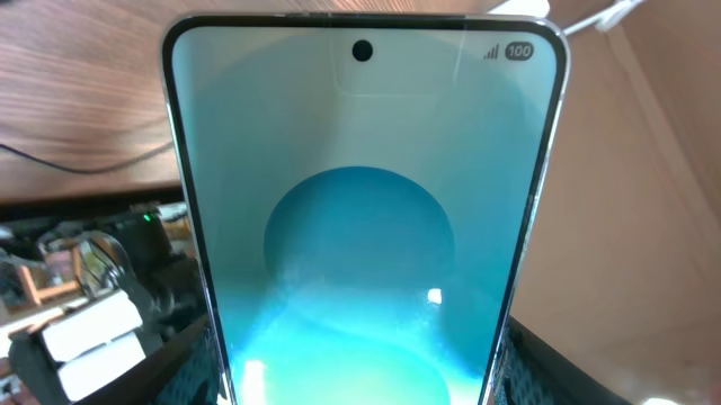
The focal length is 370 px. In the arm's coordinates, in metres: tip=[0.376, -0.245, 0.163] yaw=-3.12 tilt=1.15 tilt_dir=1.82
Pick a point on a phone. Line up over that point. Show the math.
Phone: pixel (364, 123)
Where the gripper would land: (357, 332)
Gap right in the image ≈ 0.023 m
Gap up in the image ≈ 0.029 m
Image right, in the arm's axes = (cos(yaw), sin(yaw)) = (cos(-3.12), sin(-3.12)) = (-1.000, -0.022)
Image up, in the arm's axes = (-sin(yaw), cos(yaw)) = (0.022, -1.000)
Move = gap right × image right + gap up × image up = 0.023 × (-1.000, -0.022) + 0.029 × (0.022, -1.000) = (-0.022, -0.030) m
Goal = tip + move = (0.376, -0.245) + (-0.022, -0.030) = (0.354, -0.275) m
Distance to move = √((-0.022)² + (-0.030)²) = 0.037 m
Lined up already (within 0.02 m)? 0.037 ≥ 0.02, so no
